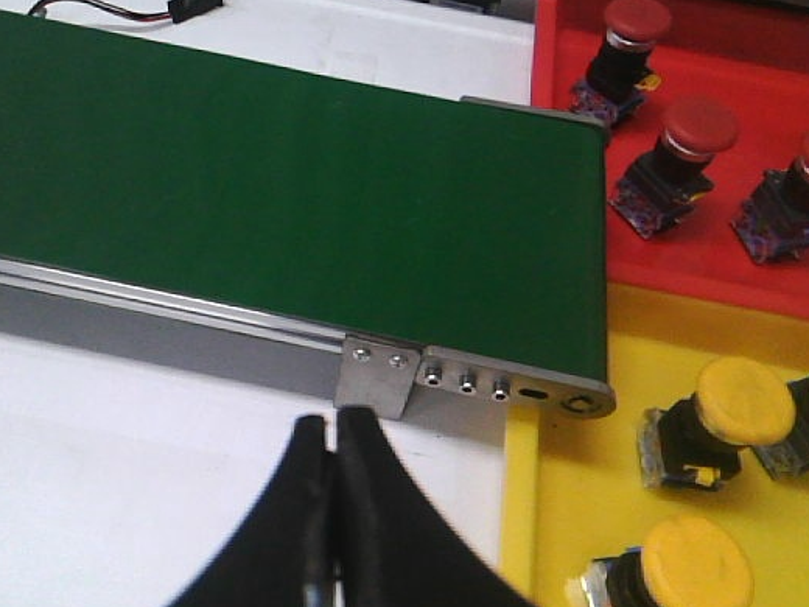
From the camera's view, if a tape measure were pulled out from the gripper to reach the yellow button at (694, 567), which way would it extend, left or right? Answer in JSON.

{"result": "right"}

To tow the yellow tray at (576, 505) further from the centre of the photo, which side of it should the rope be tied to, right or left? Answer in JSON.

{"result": "right"}

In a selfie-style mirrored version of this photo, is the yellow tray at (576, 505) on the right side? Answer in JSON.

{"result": "no"}

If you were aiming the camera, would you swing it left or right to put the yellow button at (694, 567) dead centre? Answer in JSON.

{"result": "right"}

